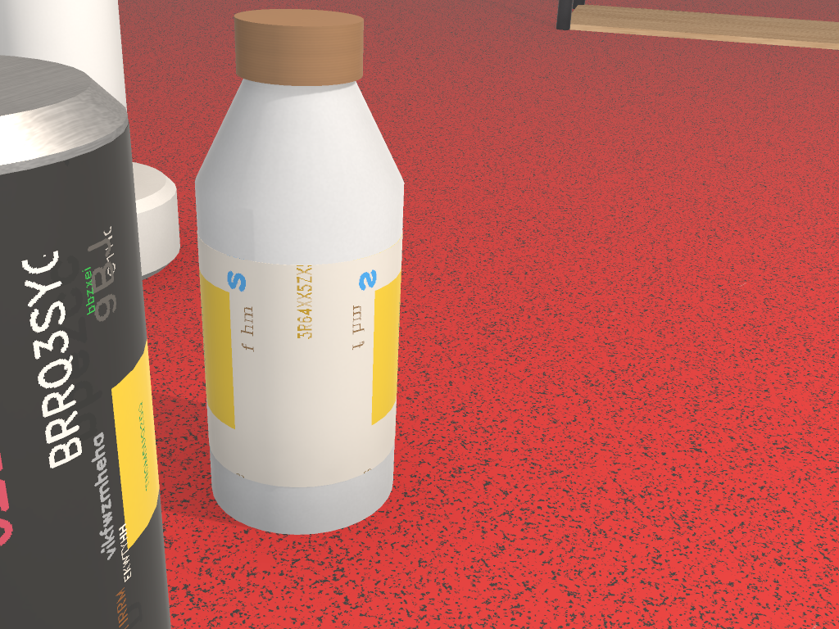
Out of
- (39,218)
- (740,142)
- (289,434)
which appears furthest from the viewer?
(740,142)

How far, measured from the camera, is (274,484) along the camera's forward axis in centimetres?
24.7

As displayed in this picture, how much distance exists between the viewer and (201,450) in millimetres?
288

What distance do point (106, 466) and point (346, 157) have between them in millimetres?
115

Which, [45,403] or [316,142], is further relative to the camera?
[316,142]

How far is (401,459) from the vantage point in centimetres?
28.8

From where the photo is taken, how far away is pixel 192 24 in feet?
3.56

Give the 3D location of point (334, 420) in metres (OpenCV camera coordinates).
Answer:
(-0.021, 0.027, 0.241)

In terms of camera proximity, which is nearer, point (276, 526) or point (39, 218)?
point (39, 218)

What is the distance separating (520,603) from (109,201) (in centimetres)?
15.7

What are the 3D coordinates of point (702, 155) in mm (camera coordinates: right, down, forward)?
(189, -106, 640)

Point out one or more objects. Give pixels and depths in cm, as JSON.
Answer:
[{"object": "bottle", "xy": [300, 281], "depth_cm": 22.3}]

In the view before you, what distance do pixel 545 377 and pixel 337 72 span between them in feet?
0.52

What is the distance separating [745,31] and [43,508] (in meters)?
1.21

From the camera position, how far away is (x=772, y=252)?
1.542 ft

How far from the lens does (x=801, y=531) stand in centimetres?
26.4

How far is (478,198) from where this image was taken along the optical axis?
0.53 m

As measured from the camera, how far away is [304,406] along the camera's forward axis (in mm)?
237
